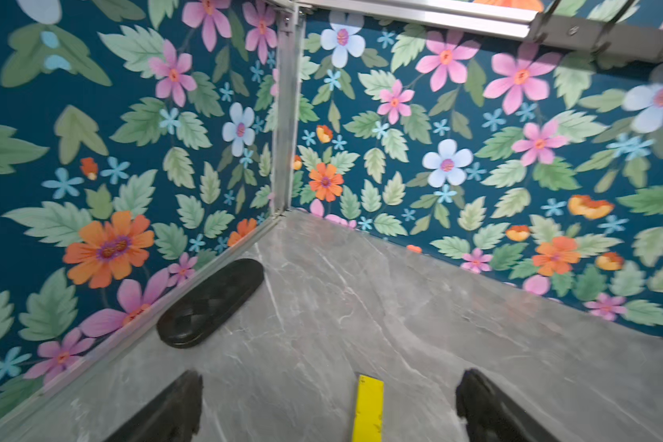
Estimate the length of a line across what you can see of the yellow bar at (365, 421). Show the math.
Real size ≈ 3.0 cm
Edge pixels: (354, 421), (382, 422)
Size in pixels = √((382 - 354)² + (422 - 421)²) = 28 px
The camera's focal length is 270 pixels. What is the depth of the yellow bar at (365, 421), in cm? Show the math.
Distance from the camera = focal length × real size / size in pixels = 270 × 3.0 / 28 = 28.9 cm
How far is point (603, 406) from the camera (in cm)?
35.4
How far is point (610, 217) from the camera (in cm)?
45.5
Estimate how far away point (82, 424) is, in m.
0.247
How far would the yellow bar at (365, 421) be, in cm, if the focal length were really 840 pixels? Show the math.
Distance from the camera = focal length × real size / size in pixels = 840 × 3.0 / 28 = 90.0 cm
